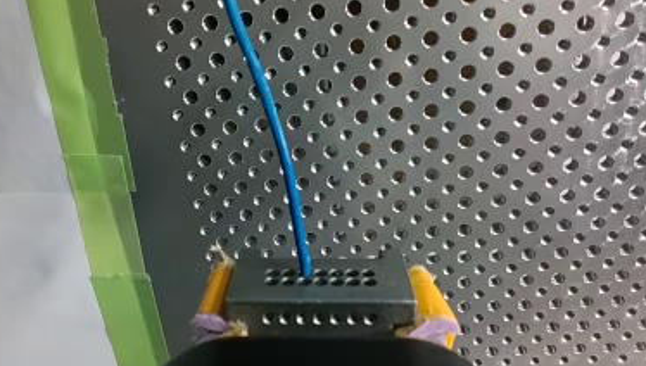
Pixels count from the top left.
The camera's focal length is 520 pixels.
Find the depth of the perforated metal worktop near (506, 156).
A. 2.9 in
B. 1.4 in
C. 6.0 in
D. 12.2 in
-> D.
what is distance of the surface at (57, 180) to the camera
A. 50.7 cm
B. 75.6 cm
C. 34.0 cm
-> C.
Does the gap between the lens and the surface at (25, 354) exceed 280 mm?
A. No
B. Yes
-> B.
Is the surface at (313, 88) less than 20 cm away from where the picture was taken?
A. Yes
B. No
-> B.
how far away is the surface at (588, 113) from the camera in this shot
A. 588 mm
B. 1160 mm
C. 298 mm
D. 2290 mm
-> C.
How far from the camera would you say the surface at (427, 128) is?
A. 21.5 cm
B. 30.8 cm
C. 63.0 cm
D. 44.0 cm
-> B.
